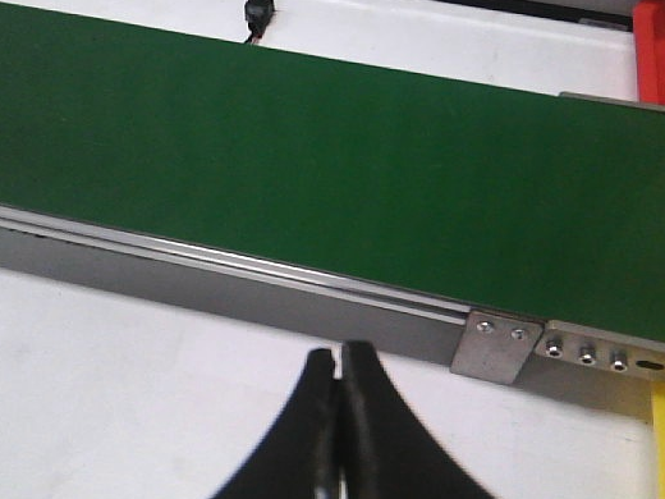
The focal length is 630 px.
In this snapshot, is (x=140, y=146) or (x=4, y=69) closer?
(x=140, y=146)

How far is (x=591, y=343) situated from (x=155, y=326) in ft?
0.754

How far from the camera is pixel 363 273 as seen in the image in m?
0.300

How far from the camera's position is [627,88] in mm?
469

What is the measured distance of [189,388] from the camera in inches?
13.47

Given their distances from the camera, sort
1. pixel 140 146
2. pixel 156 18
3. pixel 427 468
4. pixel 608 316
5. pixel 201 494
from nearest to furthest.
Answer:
pixel 427 468 → pixel 608 316 → pixel 201 494 → pixel 140 146 → pixel 156 18

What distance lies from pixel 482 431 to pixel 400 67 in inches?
11.06

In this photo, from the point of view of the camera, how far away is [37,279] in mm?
379

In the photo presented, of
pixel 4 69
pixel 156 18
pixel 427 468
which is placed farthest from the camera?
pixel 156 18

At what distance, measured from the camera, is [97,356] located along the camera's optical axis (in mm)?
352

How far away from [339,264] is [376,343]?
0.213 ft

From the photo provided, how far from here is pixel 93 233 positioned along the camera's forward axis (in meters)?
0.319

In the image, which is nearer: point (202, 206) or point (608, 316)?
point (608, 316)

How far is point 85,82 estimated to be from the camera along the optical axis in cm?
37.1

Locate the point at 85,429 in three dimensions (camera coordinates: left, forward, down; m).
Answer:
(0.127, 0.330, 0.092)

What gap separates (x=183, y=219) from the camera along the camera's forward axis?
31.7 cm

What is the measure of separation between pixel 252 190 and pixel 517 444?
0.615 feet

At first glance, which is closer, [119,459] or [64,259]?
[119,459]

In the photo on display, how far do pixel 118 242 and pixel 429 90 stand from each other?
7.63 inches

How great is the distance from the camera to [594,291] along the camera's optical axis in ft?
0.967

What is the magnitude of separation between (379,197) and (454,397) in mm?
114

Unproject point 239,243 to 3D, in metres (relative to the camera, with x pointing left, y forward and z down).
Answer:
(0.046, 0.309, -0.003)

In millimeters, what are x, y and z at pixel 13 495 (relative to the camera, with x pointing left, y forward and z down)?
(154, 313, 119)
